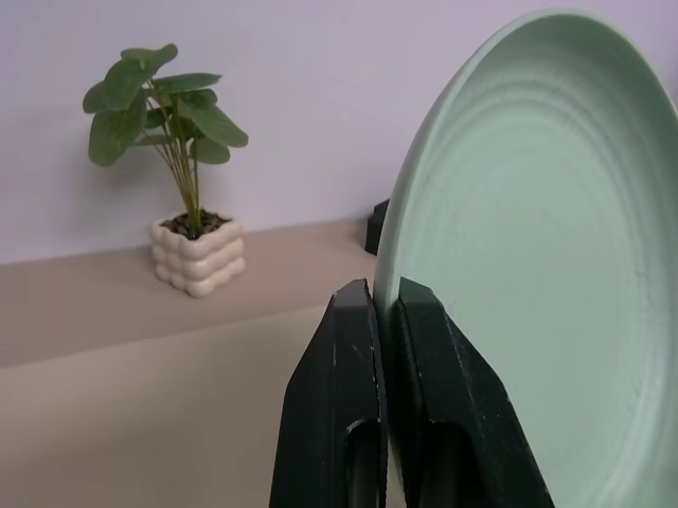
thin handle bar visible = no
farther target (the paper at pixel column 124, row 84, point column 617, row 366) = no paper in view
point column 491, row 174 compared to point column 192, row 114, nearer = point column 491, row 174
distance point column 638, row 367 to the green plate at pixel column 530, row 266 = 8.7cm
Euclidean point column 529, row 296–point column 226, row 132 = 38.3cm
